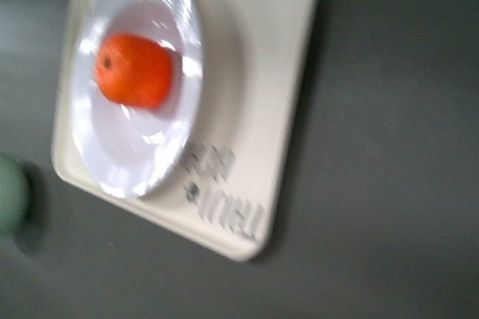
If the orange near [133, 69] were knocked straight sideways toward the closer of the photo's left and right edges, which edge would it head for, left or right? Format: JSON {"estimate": "left"}
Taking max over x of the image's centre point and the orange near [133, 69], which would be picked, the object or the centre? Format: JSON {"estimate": "the centre"}
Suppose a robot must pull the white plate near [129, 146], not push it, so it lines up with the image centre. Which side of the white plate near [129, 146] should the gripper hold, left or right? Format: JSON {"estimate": "right"}
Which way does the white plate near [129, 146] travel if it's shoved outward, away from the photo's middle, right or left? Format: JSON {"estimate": "left"}
